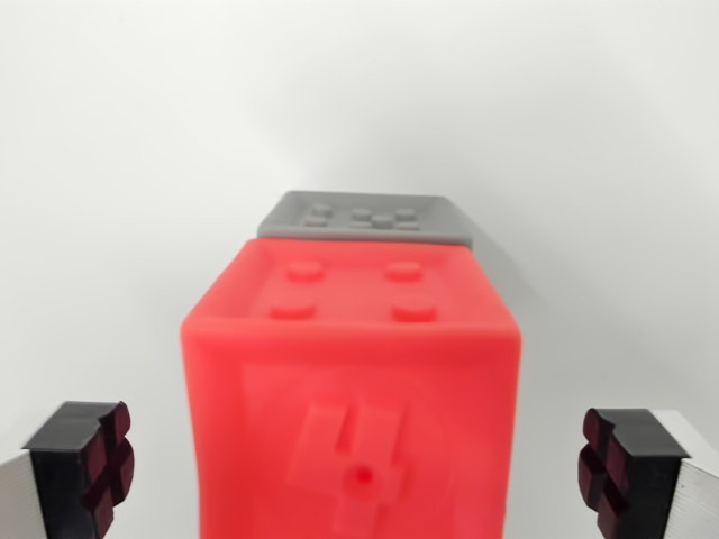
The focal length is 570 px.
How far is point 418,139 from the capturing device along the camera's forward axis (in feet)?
0.607

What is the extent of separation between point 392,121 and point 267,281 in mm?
91

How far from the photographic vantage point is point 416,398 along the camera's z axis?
94 mm

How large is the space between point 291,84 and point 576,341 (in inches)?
5.20

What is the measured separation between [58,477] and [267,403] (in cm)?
3.4

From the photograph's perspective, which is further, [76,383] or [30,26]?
[76,383]

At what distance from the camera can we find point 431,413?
0.310 feet

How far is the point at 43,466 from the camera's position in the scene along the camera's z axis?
8.9 centimetres

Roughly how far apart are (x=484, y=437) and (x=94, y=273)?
0.155 meters

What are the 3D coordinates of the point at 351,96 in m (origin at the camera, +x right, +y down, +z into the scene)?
(-0.005, -0.056, 0.181)

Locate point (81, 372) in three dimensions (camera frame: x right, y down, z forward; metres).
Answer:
(-0.104, 0.036, 0.207)

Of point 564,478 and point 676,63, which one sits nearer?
point 676,63

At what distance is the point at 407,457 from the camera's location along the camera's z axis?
3.81 inches

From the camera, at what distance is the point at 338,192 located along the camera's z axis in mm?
189

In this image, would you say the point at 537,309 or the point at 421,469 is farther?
the point at 537,309

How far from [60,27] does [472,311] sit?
15.9 cm

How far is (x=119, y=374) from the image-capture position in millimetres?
207

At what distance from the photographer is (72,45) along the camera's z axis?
0.177 meters

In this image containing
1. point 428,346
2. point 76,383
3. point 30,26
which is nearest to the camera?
point 428,346

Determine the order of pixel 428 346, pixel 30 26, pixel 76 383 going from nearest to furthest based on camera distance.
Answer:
1. pixel 428 346
2. pixel 30 26
3. pixel 76 383

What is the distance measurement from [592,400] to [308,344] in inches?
6.10

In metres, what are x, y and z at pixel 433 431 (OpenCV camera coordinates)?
(0.011, 0.027, 0.095)

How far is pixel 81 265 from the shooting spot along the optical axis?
196 millimetres
